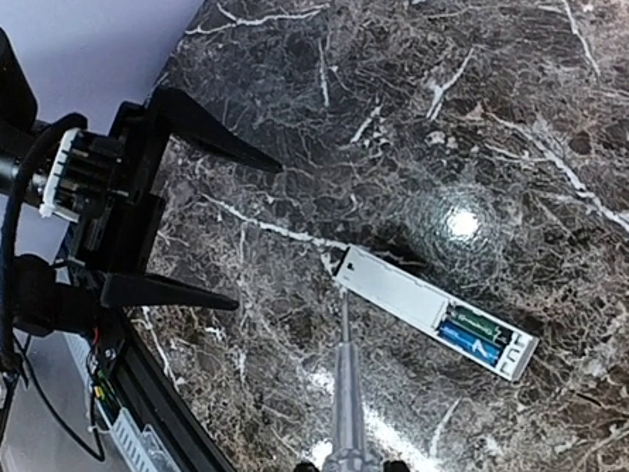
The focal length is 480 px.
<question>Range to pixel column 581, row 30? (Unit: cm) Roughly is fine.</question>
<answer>~30 cm</answer>
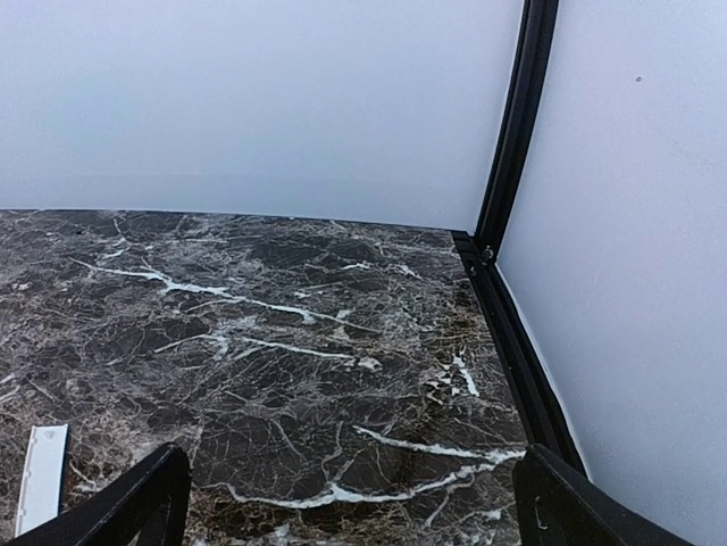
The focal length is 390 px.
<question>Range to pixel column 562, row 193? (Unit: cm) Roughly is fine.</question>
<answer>~34 cm</answer>
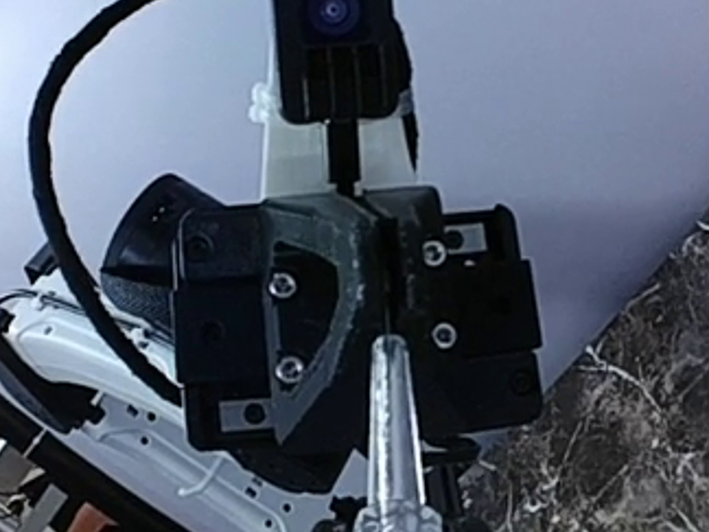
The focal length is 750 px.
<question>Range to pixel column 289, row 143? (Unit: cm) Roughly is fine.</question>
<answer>~22 cm</answer>
